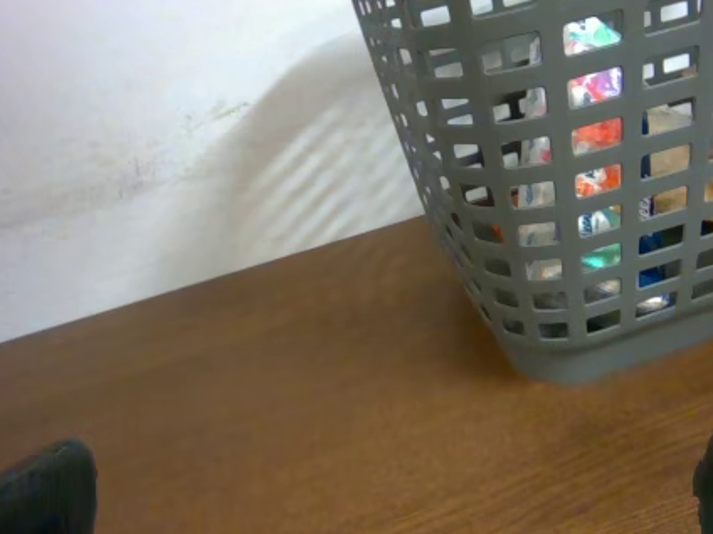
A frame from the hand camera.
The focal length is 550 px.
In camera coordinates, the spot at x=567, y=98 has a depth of 23.1cm.
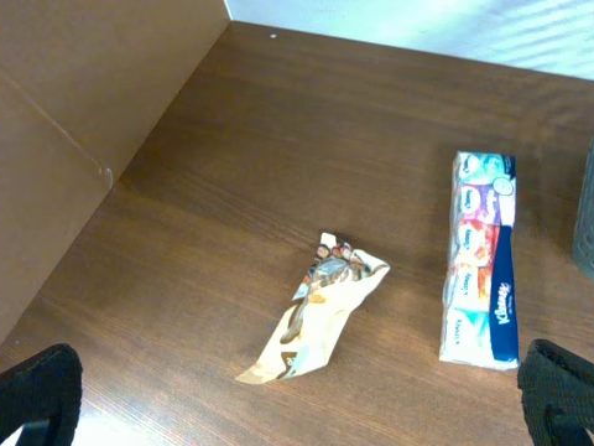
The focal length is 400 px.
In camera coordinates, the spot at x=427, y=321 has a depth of 48.7cm.
